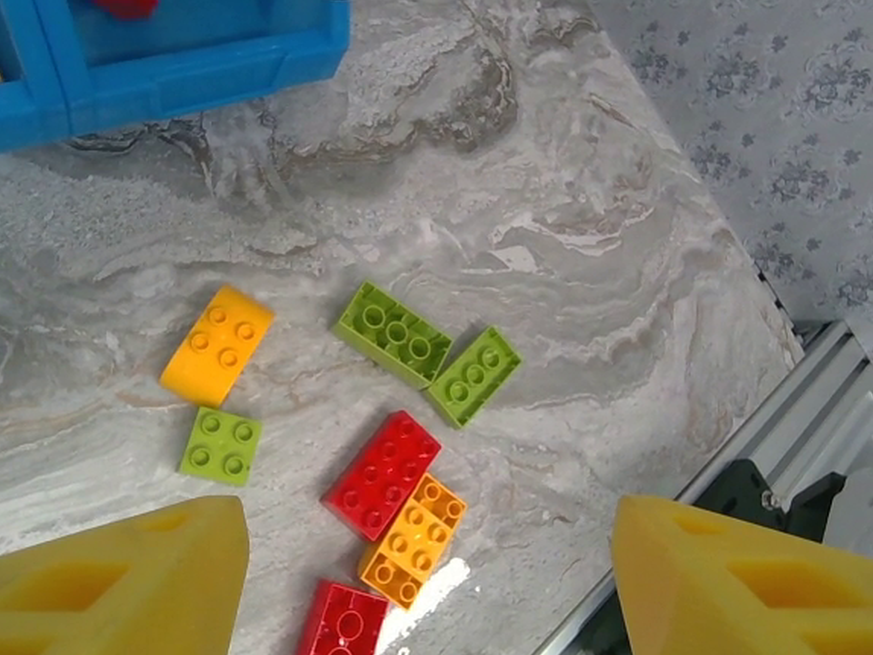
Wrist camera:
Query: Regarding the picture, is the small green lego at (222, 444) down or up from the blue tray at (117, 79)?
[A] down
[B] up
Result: [A] down
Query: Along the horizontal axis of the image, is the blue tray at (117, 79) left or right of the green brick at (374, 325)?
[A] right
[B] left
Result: [B] left
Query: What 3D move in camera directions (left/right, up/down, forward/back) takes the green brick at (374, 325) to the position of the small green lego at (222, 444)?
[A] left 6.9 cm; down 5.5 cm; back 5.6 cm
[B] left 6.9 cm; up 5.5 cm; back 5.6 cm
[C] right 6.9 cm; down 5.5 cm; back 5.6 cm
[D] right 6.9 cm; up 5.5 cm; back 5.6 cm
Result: [A] left 6.9 cm; down 5.5 cm; back 5.6 cm
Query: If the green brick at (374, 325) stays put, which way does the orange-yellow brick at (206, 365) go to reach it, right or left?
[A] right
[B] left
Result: [A] right
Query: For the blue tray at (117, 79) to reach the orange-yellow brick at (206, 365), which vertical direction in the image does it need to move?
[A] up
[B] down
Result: [B] down
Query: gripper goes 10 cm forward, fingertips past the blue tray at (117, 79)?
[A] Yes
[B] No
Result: [B] No
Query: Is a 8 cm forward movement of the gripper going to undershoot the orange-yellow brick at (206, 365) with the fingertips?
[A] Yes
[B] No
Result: [A] Yes
